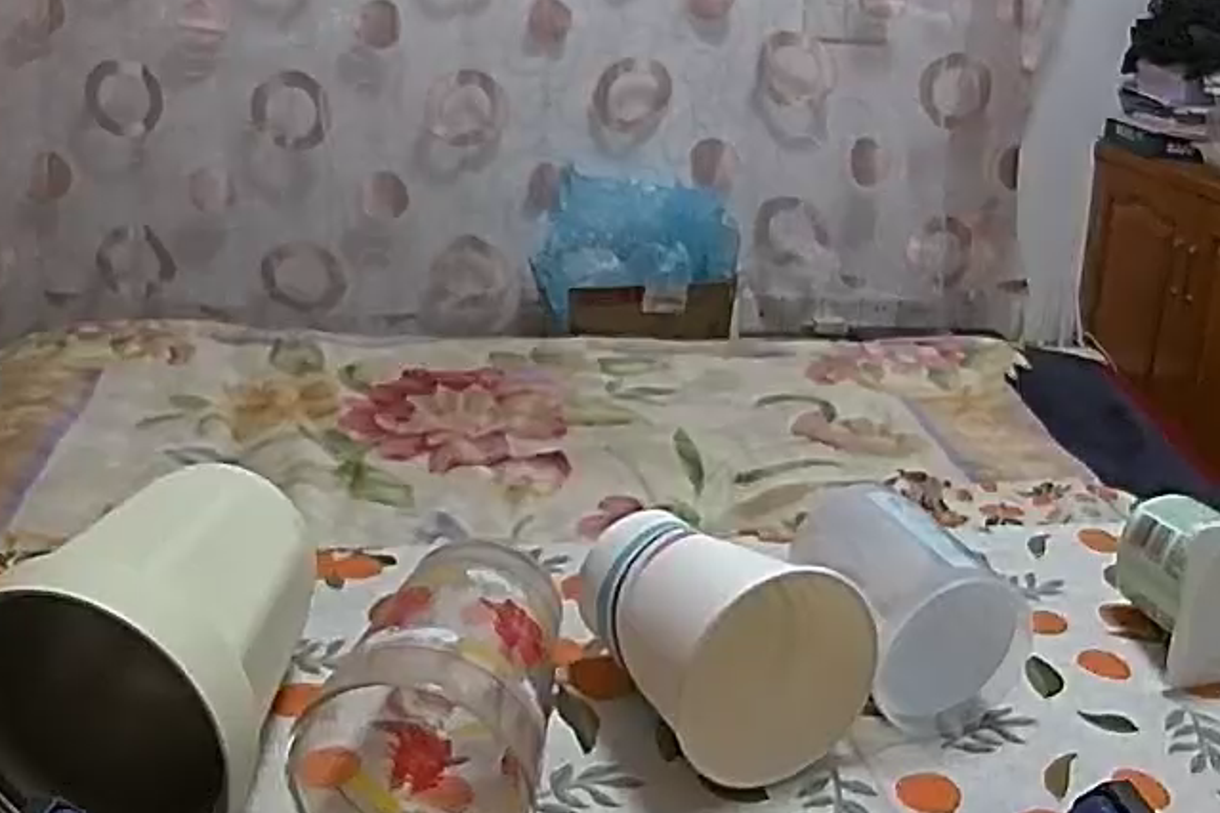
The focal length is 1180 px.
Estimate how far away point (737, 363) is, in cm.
153.8
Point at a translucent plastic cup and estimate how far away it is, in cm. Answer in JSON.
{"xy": [417, 743], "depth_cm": 30.4}
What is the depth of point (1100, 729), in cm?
36.7
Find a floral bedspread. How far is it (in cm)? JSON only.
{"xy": [396, 441], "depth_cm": 126.9}
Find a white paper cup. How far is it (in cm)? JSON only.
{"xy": [757, 657], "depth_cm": 32.7}
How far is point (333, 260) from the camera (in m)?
2.195
